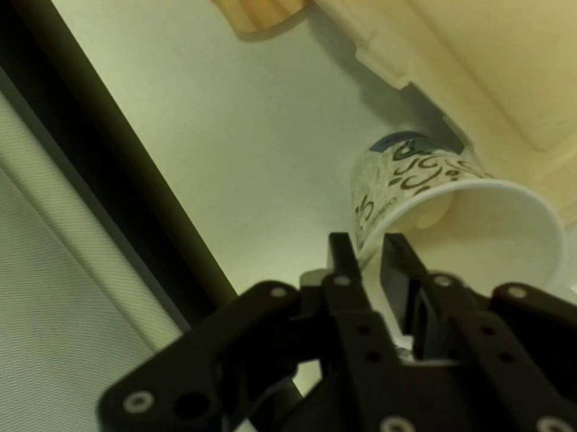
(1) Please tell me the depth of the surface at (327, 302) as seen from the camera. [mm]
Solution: Somewhere near 116mm.
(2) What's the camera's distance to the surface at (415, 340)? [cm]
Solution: Around 13.6cm.
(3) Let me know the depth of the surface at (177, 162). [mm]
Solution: 280mm, roughly.
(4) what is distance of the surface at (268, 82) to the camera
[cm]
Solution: It's 25.7cm away.
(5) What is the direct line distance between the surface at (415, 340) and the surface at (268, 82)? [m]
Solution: Just about 0.175m.
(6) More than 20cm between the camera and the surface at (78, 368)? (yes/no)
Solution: Yes.
